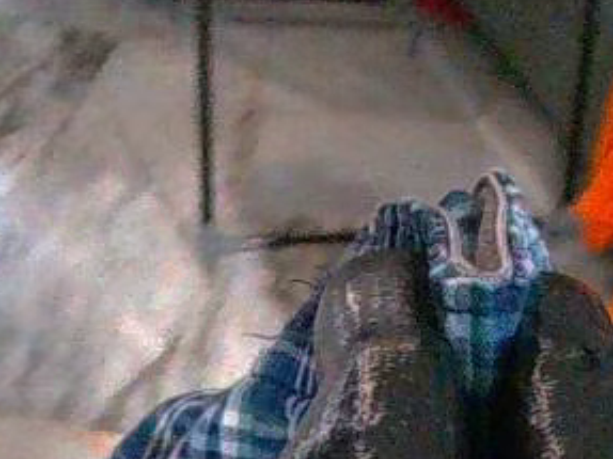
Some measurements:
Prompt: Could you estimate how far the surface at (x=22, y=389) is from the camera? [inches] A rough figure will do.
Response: approx. 38 inches

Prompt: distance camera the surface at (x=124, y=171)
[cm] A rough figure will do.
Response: approx. 128 centimeters

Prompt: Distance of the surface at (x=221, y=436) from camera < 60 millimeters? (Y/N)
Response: N

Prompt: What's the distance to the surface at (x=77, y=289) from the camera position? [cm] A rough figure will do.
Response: approx. 109 centimeters

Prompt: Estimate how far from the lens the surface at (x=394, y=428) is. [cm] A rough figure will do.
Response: approx. 6 centimeters

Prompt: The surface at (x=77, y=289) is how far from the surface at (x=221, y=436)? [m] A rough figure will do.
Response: approx. 1.00 meters

